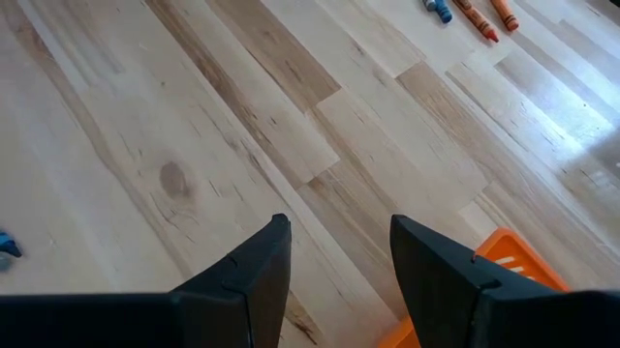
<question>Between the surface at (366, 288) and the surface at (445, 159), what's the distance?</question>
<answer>12.1 cm</answer>
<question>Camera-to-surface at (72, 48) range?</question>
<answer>25.7 cm</answer>
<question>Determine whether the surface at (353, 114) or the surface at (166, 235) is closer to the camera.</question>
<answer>the surface at (166, 235)</answer>
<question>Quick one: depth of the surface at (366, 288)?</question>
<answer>21.1 cm</answer>
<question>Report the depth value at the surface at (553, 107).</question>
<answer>28.3 cm</answer>
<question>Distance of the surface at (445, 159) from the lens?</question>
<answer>25.3 cm</answer>
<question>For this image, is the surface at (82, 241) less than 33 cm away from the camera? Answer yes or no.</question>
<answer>yes</answer>
